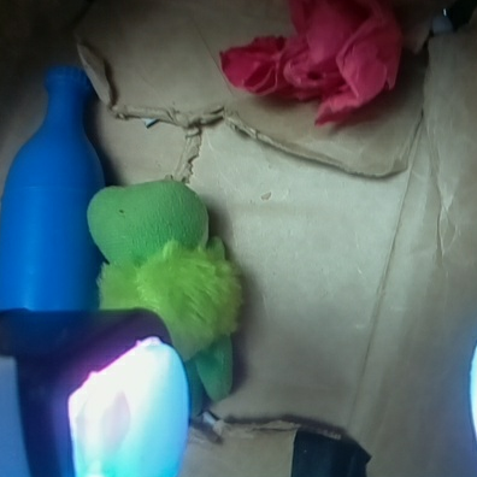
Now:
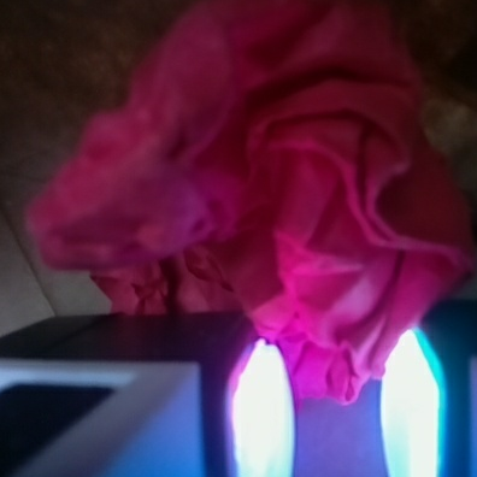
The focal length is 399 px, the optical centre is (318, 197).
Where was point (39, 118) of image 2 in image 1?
out of view
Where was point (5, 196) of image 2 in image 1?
[193, 13]
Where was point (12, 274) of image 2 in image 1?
[197, 47]
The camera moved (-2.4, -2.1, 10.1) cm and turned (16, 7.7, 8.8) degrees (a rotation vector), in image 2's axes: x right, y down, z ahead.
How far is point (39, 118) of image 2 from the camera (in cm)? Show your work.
In image 1: out of view, so can't triangulate
Depth ~ 7.3 cm
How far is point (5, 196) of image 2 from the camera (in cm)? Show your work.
In image 1: (193, 13)
Lens distortion: too large to triangulate
Depth ~ 7.5 cm
